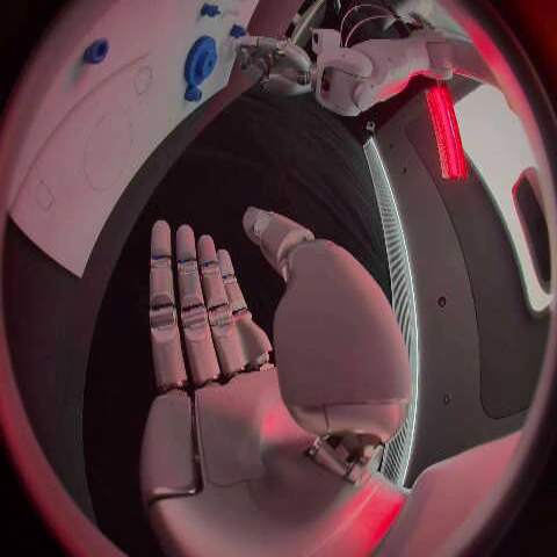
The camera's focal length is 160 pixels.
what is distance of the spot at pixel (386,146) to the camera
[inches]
67.4
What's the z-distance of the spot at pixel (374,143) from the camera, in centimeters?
196.8
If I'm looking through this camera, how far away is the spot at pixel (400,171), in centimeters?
150.7
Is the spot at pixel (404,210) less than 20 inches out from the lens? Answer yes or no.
No.
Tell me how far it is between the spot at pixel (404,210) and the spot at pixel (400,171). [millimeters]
492
